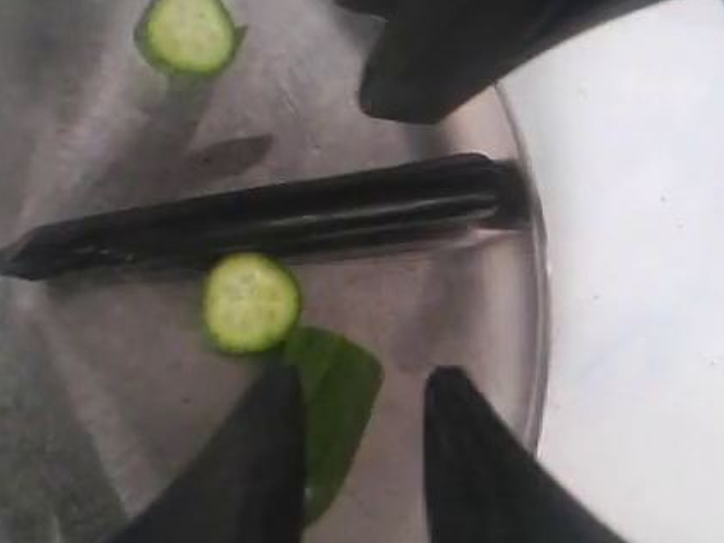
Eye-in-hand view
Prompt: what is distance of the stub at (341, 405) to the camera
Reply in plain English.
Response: The camera sees the stub at (341, 405) at a depth of 206 millimeters.

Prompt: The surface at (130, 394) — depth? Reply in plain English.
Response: In camera coordinates, the surface at (130, 394) has a depth of 193 millimeters.

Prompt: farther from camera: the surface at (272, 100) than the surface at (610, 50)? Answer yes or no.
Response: No

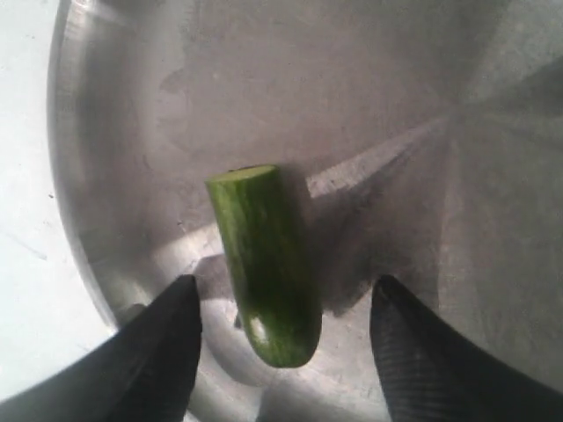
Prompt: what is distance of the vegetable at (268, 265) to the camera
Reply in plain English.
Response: The camera sees the vegetable at (268, 265) at a depth of 122 millimeters.

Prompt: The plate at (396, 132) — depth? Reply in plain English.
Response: In camera coordinates, the plate at (396, 132) has a depth of 144 millimeters.

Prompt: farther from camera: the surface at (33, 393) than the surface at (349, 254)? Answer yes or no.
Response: No

